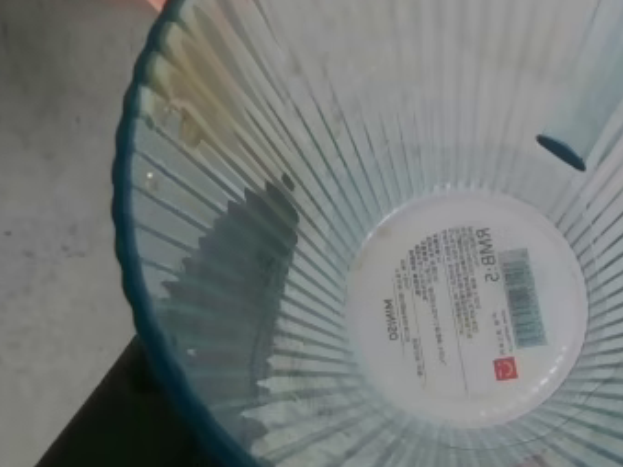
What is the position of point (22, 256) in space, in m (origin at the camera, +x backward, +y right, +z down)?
(-0.325, -0.141, 0.012)

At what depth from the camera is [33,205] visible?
326mm

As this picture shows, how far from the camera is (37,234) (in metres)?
0.331

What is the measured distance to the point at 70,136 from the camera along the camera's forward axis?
0.341 metres

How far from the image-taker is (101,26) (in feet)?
1.149

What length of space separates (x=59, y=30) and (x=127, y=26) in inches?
2.05

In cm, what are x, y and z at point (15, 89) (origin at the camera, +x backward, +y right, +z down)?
(-30.5, -13.5, -6.7)

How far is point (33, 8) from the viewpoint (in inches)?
12.07

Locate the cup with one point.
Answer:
(513, 219)

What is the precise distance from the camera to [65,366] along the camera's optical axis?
0.364m

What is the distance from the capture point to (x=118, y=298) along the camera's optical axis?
1.309 feet

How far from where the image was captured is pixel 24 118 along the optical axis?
1.023 ft
